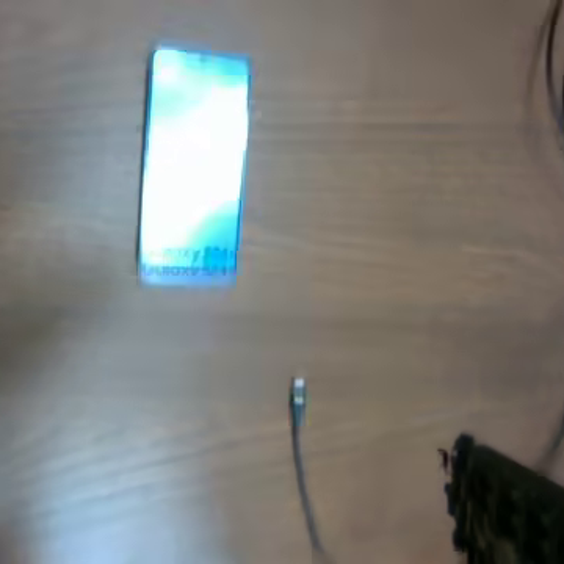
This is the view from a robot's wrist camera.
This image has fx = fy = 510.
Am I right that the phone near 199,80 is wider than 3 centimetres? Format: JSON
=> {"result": true}
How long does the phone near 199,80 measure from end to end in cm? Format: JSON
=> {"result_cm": 17.1}
